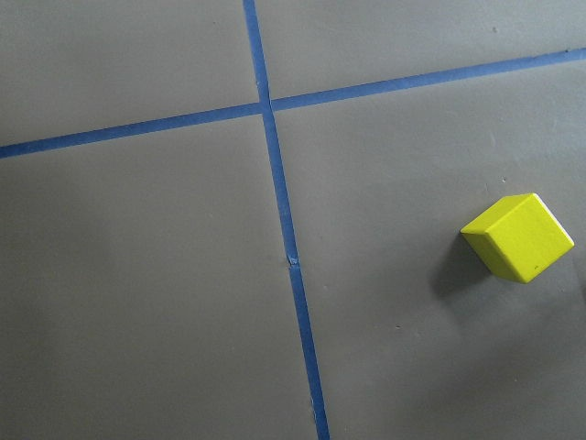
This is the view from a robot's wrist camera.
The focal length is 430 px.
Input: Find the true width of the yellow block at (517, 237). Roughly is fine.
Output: About 6 centimeters.
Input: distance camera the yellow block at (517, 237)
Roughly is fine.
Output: About 31 centimeters.
